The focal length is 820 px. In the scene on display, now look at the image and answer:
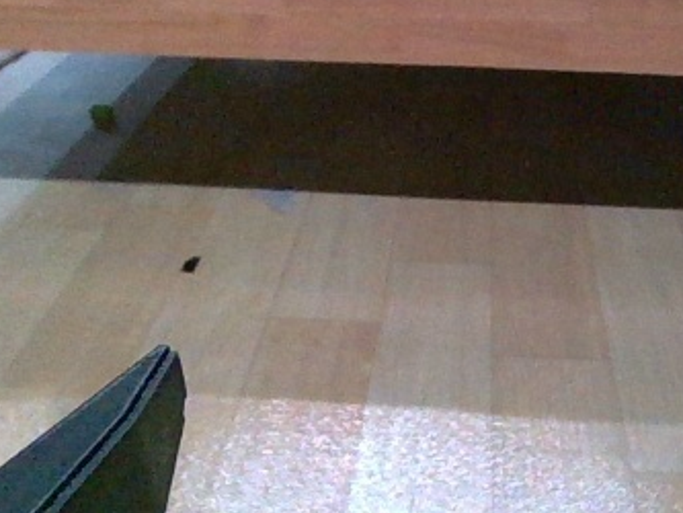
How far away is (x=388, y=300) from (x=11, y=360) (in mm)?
421

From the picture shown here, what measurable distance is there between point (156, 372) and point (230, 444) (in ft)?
2.452

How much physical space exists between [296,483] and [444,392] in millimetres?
181

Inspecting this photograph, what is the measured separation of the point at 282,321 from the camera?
3.180ft

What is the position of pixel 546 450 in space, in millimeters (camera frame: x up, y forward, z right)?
(-187, 785, 199)

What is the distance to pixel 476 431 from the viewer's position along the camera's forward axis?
2.670ft

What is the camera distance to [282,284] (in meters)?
1.019

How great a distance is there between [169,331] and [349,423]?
25.7cm

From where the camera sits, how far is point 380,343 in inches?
36.46

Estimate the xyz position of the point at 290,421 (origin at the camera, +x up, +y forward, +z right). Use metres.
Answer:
(-0.164, 0.842, -0.049)

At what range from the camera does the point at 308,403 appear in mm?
862

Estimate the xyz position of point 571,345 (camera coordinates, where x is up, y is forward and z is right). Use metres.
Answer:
(-0.100, 0.899, 0.257)

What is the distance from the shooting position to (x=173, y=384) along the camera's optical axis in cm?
10.0

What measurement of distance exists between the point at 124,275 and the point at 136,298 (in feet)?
0.168

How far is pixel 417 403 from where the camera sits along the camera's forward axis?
0.851 metres

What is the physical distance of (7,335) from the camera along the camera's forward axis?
0.983 m

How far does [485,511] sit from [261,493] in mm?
202

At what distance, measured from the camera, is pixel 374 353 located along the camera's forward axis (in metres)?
0.915
